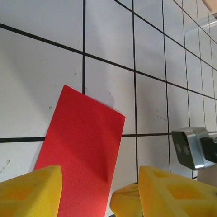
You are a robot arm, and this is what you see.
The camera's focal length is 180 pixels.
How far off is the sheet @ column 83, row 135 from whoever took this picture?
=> 20.3 cm or so.
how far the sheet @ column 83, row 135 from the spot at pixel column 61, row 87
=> About 6.0 cm.
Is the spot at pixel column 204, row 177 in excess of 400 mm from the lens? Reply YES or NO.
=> NO
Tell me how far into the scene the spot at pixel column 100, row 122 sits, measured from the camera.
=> It's roughly 22.3 cm from the lens.
